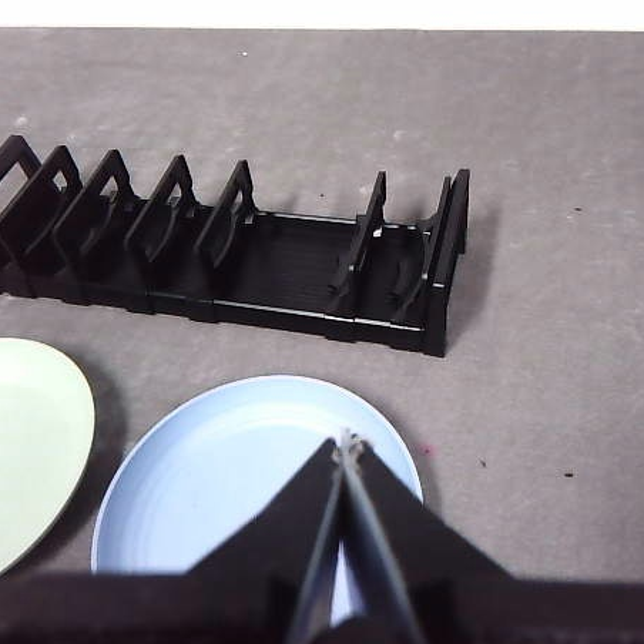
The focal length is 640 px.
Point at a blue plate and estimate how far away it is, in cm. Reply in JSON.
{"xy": [227, 472], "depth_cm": 43.3}
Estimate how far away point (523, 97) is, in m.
0.640
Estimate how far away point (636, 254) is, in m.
0.505
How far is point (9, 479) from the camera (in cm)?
44.4
